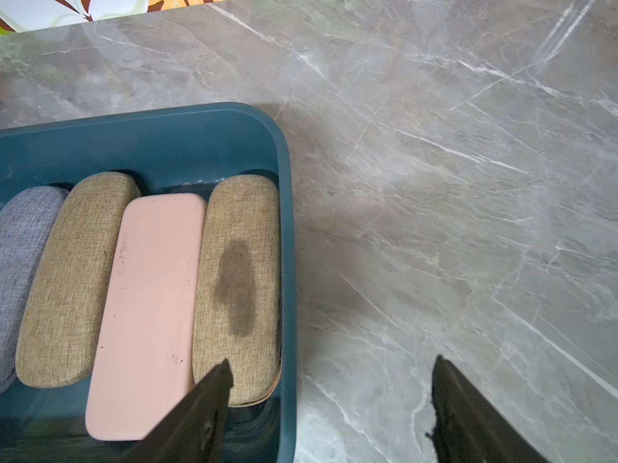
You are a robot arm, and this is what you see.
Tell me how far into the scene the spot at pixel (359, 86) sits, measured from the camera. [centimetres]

28.0 cm

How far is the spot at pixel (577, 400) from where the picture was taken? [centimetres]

17.0 cm

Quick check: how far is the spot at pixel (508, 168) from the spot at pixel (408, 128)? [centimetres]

9.8 cm

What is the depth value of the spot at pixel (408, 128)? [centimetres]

25.5 cm

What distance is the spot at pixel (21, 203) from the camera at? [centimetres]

24.1 cm

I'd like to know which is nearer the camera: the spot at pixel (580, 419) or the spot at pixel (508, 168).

the spot at pixel (580, 419)

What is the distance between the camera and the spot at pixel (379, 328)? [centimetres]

20.3 cm

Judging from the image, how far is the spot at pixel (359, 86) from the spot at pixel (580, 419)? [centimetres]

31.9 cm

